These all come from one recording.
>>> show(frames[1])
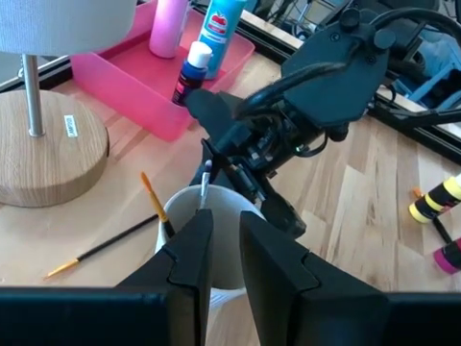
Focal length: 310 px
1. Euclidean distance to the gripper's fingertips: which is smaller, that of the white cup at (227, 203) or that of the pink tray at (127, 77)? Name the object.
the white cup
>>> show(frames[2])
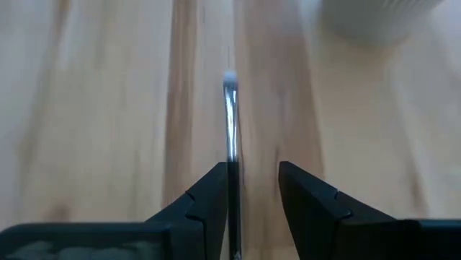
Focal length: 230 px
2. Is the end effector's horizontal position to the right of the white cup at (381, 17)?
no
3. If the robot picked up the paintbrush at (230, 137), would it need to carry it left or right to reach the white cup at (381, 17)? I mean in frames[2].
right
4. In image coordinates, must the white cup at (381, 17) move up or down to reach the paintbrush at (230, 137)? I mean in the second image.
down
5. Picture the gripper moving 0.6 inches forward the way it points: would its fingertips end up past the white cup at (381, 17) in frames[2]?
no
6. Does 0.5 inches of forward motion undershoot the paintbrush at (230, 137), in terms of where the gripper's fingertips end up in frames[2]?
yes
